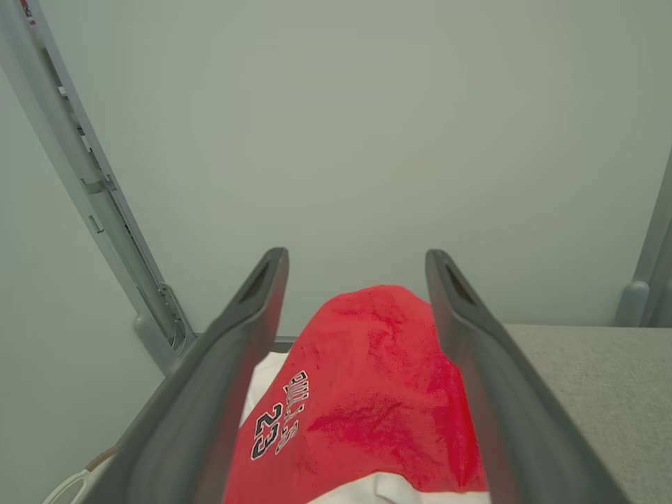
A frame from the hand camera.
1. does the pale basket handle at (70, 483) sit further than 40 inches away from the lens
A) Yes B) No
B) No
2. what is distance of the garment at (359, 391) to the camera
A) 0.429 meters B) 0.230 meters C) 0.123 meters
B) 0.230 meters
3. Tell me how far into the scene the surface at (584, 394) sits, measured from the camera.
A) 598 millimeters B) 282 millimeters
B) 282 millimeters
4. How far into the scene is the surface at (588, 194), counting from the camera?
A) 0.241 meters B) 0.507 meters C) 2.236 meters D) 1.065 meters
B) 0.507 meters
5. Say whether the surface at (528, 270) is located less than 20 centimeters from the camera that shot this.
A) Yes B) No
B) No
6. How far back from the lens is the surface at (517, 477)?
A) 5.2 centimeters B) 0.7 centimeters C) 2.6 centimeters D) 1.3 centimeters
A) 5.2 centimeters
